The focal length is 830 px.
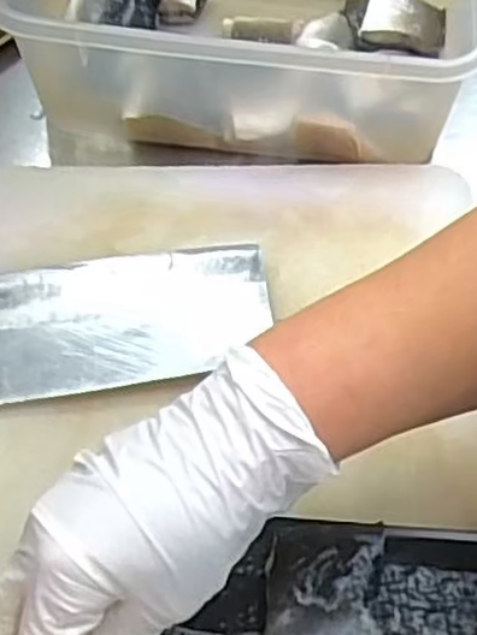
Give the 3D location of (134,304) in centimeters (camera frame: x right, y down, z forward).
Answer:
(-5.6, -0.7, 46.1)

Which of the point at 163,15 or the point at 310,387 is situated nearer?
the point at 310,387

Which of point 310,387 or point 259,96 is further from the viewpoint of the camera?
point 259,96

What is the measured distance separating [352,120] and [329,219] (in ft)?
0.245

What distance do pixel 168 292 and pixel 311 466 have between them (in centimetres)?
18.3

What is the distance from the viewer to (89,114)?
0.557 meters

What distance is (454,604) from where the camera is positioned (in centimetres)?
36.9

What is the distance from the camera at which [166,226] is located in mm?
506

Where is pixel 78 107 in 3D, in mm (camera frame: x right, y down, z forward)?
(-106, -140, 553)

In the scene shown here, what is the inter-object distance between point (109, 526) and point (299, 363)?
86 millimetres

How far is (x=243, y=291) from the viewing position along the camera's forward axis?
46.3cm

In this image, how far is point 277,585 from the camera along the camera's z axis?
365mm

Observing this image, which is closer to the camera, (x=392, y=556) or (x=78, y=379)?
(x=392, y=556)

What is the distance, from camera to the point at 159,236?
0.504m

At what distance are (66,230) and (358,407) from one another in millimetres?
263

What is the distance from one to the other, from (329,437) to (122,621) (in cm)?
9.9

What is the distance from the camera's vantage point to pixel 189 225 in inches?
19.86

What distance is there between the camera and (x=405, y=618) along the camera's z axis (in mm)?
368

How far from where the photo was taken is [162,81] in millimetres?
510

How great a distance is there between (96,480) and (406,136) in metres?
0.328

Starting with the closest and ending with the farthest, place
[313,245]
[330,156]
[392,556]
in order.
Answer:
[392,556] < [313,245] < [330,156]

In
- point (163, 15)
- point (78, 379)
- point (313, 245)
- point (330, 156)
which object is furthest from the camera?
point (163, 15)

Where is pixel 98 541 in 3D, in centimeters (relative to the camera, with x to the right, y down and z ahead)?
(-4.6, 7.5, 29.2)
